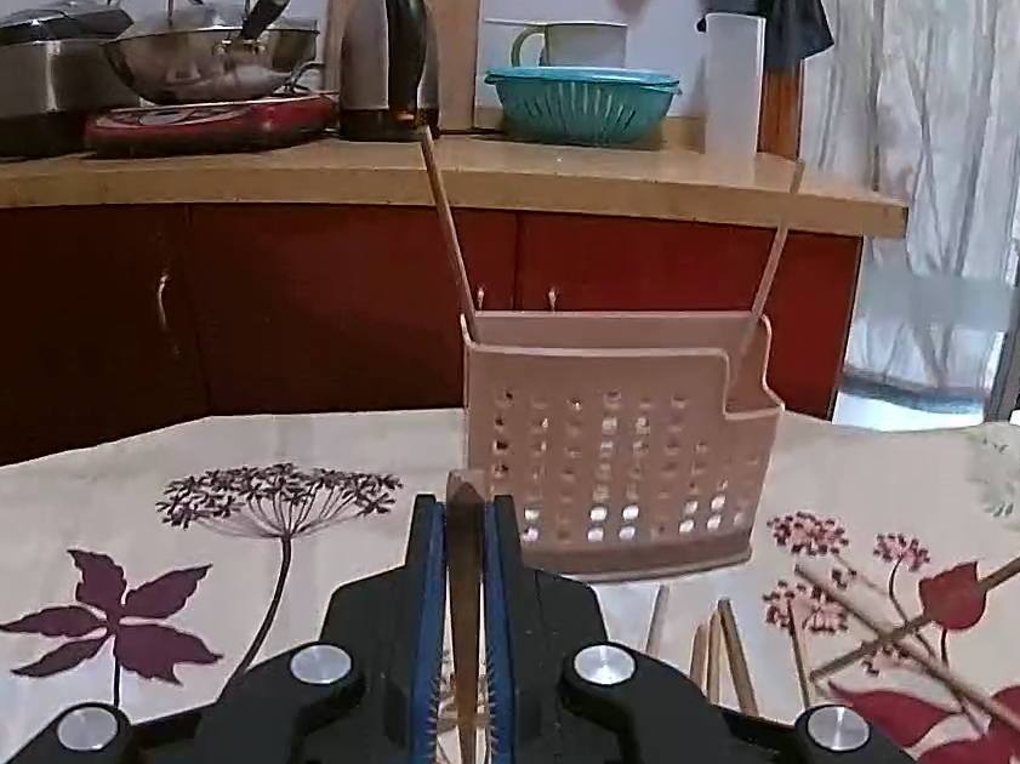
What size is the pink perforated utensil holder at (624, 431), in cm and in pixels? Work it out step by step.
Actual span ≈ 15.8 cm
Opposite edges: (623, 579), (624, 313)
Span in pixels = √((624 − 623)² + (579 − 313)²) = 266 px
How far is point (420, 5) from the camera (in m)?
0.955
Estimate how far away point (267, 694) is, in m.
0.073
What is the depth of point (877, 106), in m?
1.330
